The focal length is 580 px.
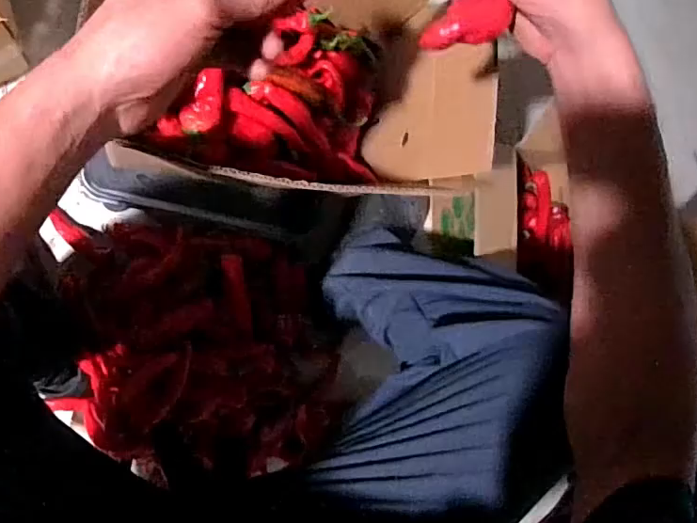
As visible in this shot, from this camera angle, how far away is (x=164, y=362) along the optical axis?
25.24 inches

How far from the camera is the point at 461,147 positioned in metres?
0.48

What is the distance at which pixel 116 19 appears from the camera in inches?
8.96

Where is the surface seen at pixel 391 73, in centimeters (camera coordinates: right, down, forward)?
(5.2, -19.4, 58.5)

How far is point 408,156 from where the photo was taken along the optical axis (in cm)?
55.4

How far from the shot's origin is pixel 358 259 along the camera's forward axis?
2.198 feet

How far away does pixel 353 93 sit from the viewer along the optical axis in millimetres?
604

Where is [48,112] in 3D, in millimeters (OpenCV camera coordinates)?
(-129, -66, 222)

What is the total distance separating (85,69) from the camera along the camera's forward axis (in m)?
0.23

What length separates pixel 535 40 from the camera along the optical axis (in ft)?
0.97

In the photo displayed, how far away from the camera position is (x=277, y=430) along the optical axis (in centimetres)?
71.9

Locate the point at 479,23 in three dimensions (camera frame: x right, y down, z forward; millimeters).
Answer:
(76, -122, 284)
